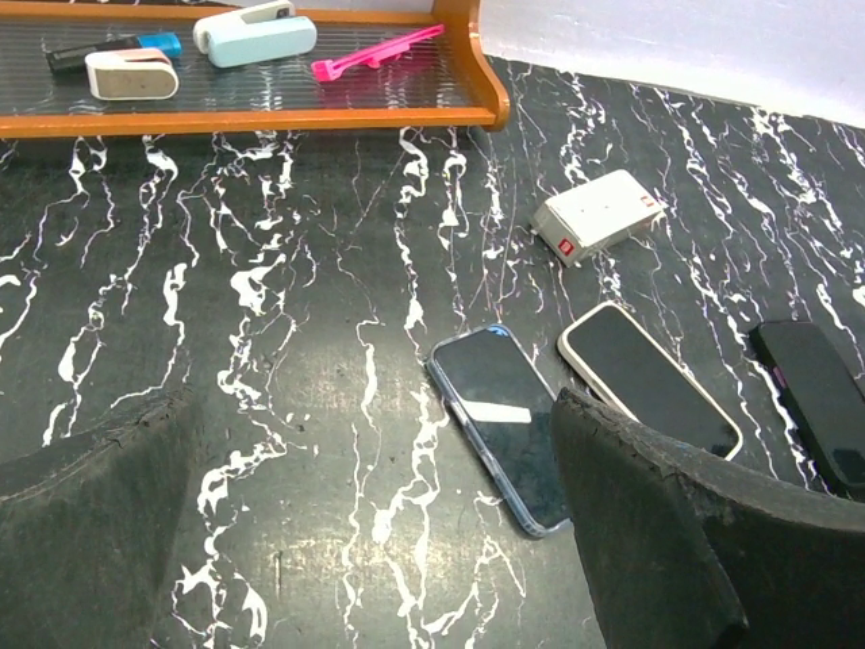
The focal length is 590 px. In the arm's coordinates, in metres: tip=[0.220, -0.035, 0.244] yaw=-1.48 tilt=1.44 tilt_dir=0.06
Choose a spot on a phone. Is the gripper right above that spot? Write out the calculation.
Phone: pixel (492, 386)
Spot straight below the gripper: (287, 562)
Error right in the picture ≈ 0.135 m
Error up in the picture ≈ 0.124 m
Picture right, in the arm's axes = (cos(yaw), sin(yaw)) = (cos(-1.48), sin(-1.48)) = (0.091, -0.996)
Picture up, in the arm's axes = (-sin(yaw), cos(yaw)) = (0.996, 0.091)
Move = error right * picture right + error up * picture up = 0.135 * (0.091, -0.996) + 0.124 * (0.996, 0.091) = (0.136, -0.123) m
New position = tip + move = (0.220, -0.035) + (0.136, -0.123) = (0.356, -0.158) m
Length of the move = sqrt(0.136^2 + (-0.123)^2) = 0.183 m
Lined up (within 0.02 m)? 0.183 >= 0.02, so no
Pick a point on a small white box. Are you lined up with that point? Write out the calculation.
Small white box: pixel (587, 217)
Spot straight below the gripper: (287, 562)
Error right in the picture ≈ 0.227 m
Error up in the picture ≈ 0.283 m
Picture right, in the arm's axes = (cos(yaw), sin(yaw)) = (cos(-1.48), sin(-1.48)) = (0.091, -0.996)
Picture up, in the arm's axes = (-sin(yaw), cos(yaw)) = (0.996, 0.091)
Move = error right * picture right + error up * picture up = 0.227 * (0.091, -0.996) + 0.283 * (0.996, 0.091) = (0.303, -0.200) m
New position = tip + move = (0.220, -0.035) + (0.303, -0.200) = (0.523, -0.235) m
Length of the move = sqrt(0.303^2 + (-0.200)^2) = 0.363 m
Lined up (within 0.02 m)? 0.363 >= 0.02, so no
